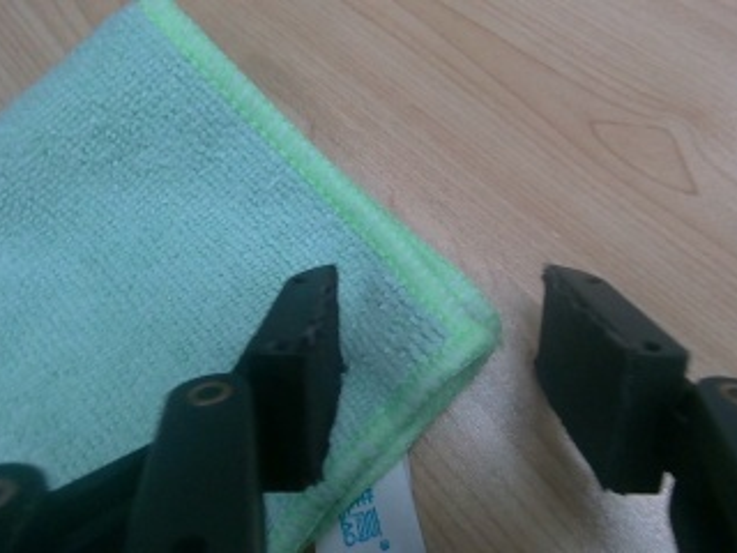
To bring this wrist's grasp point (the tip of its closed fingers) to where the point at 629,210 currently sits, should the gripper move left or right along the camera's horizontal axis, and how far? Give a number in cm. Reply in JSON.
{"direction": "right", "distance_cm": 4.8}

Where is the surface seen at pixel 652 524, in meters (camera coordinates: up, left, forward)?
(-0.048, -0.055, 0.093)

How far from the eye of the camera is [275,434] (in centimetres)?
7.1

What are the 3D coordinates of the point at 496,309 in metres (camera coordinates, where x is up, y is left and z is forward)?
(-0.008, -0.029, 0.112)

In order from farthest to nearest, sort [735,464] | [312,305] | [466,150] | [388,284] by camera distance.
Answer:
[466,150], [388,284], [312,305], [735,464]

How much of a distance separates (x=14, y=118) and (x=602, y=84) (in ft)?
0.478

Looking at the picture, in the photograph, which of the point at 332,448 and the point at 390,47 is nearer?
the point at 332,448

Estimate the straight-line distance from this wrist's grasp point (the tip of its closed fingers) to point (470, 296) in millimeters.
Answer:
8

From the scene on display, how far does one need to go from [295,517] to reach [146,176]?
82 mm

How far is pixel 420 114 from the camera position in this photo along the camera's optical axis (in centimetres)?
13.4

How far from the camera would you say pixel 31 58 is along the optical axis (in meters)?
0.154

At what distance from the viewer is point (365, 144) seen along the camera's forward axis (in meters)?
0.132

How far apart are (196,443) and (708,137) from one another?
13.7cm

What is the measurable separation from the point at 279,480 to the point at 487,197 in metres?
0.082

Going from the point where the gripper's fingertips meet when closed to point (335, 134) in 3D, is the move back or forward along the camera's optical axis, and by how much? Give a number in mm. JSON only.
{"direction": "forward", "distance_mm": 22}

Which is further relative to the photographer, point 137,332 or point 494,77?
point 494,77

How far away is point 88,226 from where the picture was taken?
0.117m

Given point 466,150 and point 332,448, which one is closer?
point 332,448

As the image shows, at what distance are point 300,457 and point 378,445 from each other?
24mm

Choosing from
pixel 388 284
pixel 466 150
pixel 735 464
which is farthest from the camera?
pixel 466 150

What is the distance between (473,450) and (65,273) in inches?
3.84

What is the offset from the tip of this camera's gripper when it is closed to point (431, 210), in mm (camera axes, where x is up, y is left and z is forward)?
(23, 0, 11)

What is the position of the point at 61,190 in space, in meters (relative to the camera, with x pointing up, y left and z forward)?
(0.020, 0.070, 0.118)

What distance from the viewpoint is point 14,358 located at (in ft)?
0.322

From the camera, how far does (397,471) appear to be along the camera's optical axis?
0.332 ft

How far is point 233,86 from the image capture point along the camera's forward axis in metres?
0.113

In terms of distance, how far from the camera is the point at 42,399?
0.093 metres
